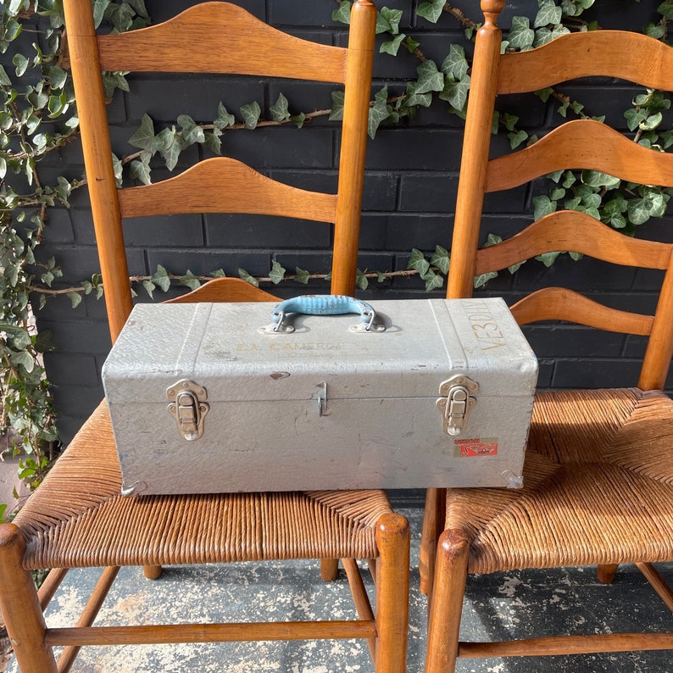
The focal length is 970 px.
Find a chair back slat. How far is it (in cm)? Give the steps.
Pixel: (226, 194)
Edge pixels: (119, 191), (335, 197)
Size in the image = √((335 - 119)² + (197 - 191)²) = 216 px
True size ≈ 28.6 cm
Depth = focal length × true size / size in the image = 970 × 28.6 / 216 = 128.4 cm
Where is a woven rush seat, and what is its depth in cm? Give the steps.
Pixel: (203, 521)
Edge pixels: (22, 508), (373, 531)
Size in the image = √((373 - 22)² + (531 - 508)²) = 352 px
True size ≈ 40.3 cm
Depth = focal length × true size / size in the image = 970 × 40.3 / 352 = 111.1 cm
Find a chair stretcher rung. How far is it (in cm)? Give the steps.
Pixel: (209, 633)
Edge pixels: (44, 641), (375, 628)
Size in the image = √((375 - 44)² + (641 - 628)²) = 331 px
True size ≈ 39.4 cm
Depth = focal length × true size / size in the image = 970 × 39.4 / 331 = 115.5 cm
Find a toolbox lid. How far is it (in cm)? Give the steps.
Pixel: (319, 352)
Edge pixels: (109, 355), (530, 348)
Size in the image = √((530 - 109)² + (355 - 348)²) = 421 px
True size ≈ 46.8 cm
Depth = focal length × true size / size in the image = 970 × 46.8 / 421 = 107.8 cm
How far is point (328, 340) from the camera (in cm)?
110.3
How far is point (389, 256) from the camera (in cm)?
154.4
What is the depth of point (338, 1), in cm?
134.7
